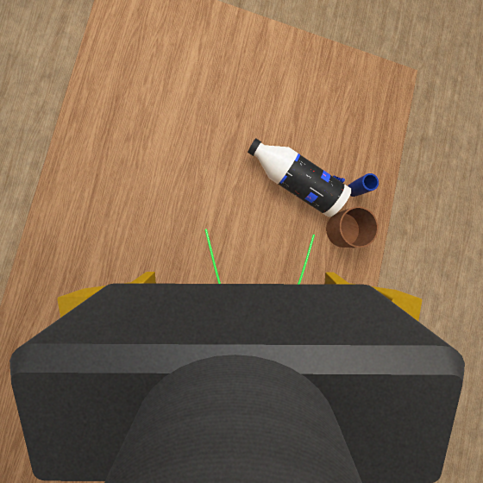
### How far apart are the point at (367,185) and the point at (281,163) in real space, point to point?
roughly 19.5 cm

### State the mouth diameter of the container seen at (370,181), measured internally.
roughly 2.7 cm

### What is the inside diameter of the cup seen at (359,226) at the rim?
roughly 7.2 cm

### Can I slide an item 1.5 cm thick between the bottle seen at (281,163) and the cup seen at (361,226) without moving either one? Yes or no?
no

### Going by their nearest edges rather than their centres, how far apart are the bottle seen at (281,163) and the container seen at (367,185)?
roughly 1.9 cm

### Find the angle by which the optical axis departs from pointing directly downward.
roughly 7 degrees

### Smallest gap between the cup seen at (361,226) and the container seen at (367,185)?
roughly 3.5 cm

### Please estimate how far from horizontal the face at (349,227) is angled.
roughly 0 degrees

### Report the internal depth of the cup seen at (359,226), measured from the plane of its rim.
roughly 5.4 cm

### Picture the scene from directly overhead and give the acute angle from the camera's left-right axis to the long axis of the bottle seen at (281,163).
roughly 31 degrees

